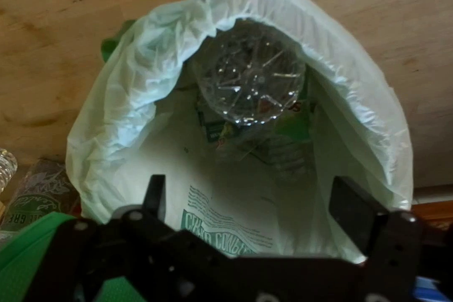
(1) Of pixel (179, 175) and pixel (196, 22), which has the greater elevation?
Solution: Pixel (196, 22).
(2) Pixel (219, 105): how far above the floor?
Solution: 21.1 cm.
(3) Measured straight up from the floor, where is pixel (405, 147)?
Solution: 21.2 cm.
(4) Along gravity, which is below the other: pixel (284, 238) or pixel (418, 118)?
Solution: Pixel (418, 118).
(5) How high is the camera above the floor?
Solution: 36.8 cm.
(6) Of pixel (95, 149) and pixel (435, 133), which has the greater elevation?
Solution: Pixel (95, 149).
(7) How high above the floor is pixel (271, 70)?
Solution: 20.3 cm.
